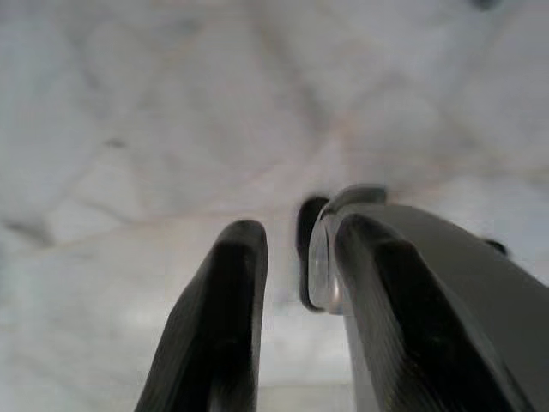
| farther from camera (the spot at (326, 116) vs the spot at (38, 314)) | The spot at (38, 314) |
| the spot at (280, 278) range from camera | 63.9 cm |
| the spot at (437, 287) distance from viewpoint | 6.8 cm |
| the spot at (315, 143)/the spot at (69, 32) farther from lens | The spot at (69, 32) |
